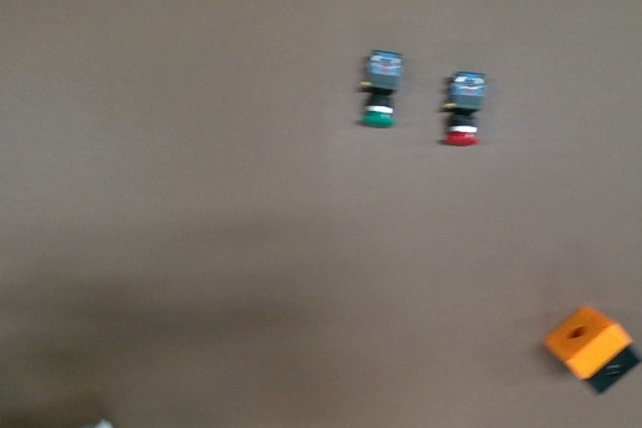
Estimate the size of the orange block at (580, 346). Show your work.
True size ≈ 7.8 cm
Endpoints: (563, 361), (611, 320)
Apparent size = sqrt((611 - 563)^2 + (361 - 320)^2) = 63 px
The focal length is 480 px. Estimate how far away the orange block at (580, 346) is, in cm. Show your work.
Distance = focal length * true size / apparent size = 480 * 7.8 / 63 = 59.4 cm
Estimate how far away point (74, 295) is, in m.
0.591
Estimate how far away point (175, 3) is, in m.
0.528
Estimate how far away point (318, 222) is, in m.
0.592
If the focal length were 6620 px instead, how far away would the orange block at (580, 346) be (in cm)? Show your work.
Distance = focal length * true size / apparent size = 6620 * 7.8 / 63 = 819.6 cm
